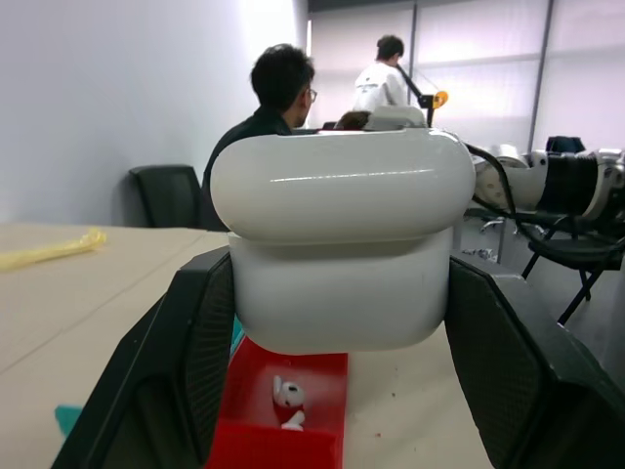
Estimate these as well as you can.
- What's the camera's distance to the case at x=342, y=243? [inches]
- About 3.3 inches
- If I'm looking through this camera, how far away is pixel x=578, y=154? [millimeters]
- About 356 millimeters
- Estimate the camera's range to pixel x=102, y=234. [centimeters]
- About 64.4 centimeters
